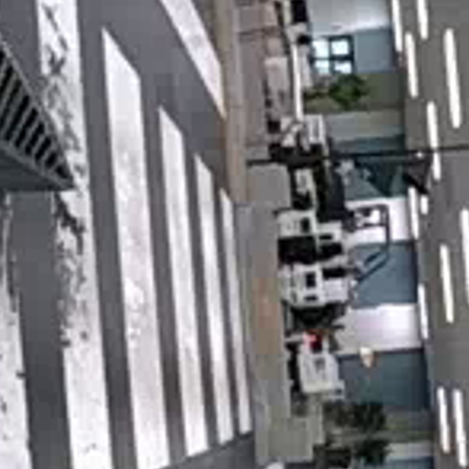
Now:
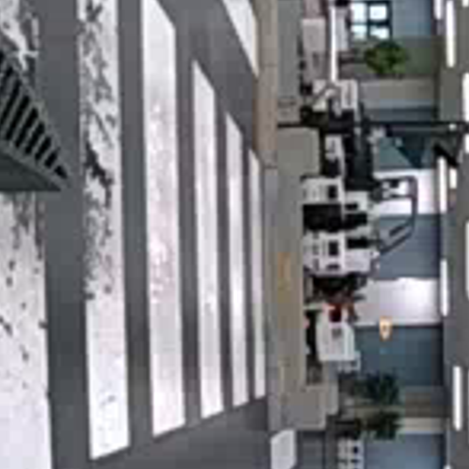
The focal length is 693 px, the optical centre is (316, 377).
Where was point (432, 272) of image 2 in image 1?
[410, 298]
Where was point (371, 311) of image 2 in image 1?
[352, 339]
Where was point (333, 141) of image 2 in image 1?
[303, 176]
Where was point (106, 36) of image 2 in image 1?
[71, 87]
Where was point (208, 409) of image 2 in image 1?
[194, 448]
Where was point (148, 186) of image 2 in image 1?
[120, 232]
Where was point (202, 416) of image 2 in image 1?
[188, 455]
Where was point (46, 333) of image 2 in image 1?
[24, 383]
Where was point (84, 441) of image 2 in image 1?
out of view
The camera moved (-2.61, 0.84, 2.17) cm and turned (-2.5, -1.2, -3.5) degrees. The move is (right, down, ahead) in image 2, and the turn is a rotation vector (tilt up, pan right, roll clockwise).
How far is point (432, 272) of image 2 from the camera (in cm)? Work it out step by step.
Same point in image 1: (410, 298)
Lens distortion: small
Corrected for the turn = (410, 298) rotated by (2.5, 1.2, 3.5) degrees = (431, 273)
Disparity in x = 431 - 432 = -1 px, too small to triangulate
Depth ≈ 1280.3 cm
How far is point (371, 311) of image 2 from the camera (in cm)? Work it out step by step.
Same point in image 1: (352, 339)
Lens distortion: small
Corrected for the turn = (352, 339) rotated by (2.5, 1.2, 3.5) degrees = (370, 311)
Disparity in x = 370 - 371 = -1 px, too small to triangulate
Depth ≈ 1303.1 cm
